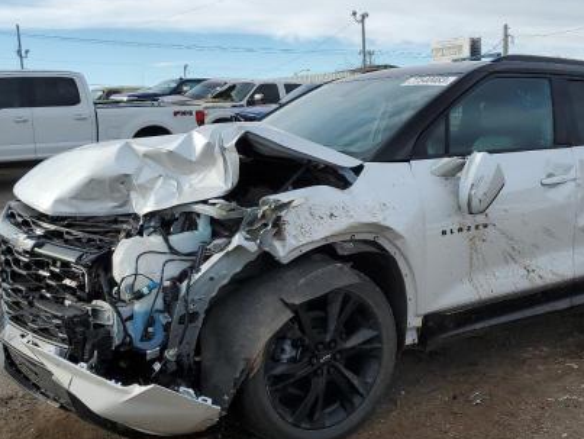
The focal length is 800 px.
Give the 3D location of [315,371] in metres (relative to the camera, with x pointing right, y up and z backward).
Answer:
(0.10, -0.69, -3.59)

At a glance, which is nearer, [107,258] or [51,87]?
[107,258]

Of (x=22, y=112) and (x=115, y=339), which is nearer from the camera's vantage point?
(x=115, y=339)

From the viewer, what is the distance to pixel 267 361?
340 centimetres

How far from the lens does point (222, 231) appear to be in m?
3.45

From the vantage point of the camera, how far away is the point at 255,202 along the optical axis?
364 cm

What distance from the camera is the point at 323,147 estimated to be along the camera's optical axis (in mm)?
3885

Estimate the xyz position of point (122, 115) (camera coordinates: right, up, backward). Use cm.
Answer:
(-299, 184, -1460)

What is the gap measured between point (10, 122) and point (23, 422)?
10.2 m

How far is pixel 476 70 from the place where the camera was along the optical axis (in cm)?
434

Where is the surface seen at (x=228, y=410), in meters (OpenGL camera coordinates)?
(-0.28, -0.83, -3.43)

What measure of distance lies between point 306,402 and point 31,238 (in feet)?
4.70

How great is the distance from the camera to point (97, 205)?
11.9 feet

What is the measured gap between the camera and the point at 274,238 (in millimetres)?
3327

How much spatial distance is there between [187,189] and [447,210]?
130cm

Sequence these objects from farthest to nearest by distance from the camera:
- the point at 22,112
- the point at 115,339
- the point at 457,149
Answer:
the point at 22,112 > the point at 457,149 > the point at 115,339

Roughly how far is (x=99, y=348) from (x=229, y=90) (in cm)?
1724

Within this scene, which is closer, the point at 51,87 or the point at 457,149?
the point at 457,149

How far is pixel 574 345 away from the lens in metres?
5.16

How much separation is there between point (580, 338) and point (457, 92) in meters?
2.18

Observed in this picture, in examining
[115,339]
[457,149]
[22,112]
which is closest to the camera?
[115,339]

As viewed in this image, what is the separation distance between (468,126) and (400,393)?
59.5 inches

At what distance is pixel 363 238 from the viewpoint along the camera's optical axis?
369 centimetres
